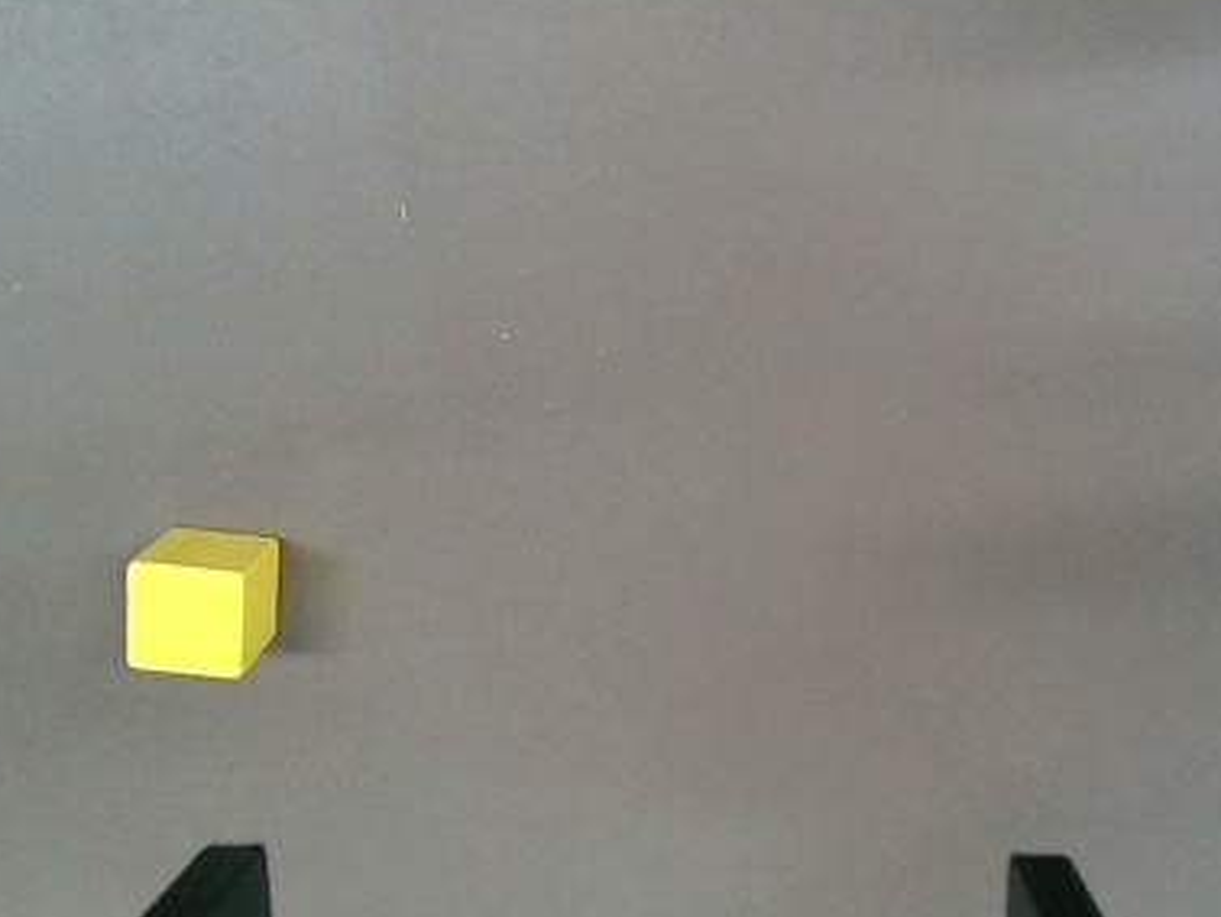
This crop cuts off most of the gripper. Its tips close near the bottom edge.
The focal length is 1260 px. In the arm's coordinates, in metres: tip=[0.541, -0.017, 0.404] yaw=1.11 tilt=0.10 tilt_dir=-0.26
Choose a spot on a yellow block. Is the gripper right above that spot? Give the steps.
Yellow block: pixel (202, 588)
Spot straight below the gripper: (682, 372)
Error right in the image ≈ -0.202 m
Error up in the image ≈ -0.081 m
Image right, in the arm's axes = (cos(yaw), sin(yaw)) = (cos(1.11), sin(1.11)) = (0.445, 0.896)
Image up, in the arm's axes = (-sin(yaw), cos(yaw)) = (-0.896, 0.445)
Move = error right * image right + error up * image up = -0.202 * (0.445, 0.896) + (-0.081) * (-0.896, 0.445) = (-0.017, -0.217) m
Goal = tip + move = (0.541, -0.017) + (-0.017, -0.217) = (0.524, -0.234) m
Distance to move = sqrt((-0.017)^2 + (-0.217)^2) = 0.218 m
Lined up (within 0.02 m)? 0.218 >= 0.02, so no
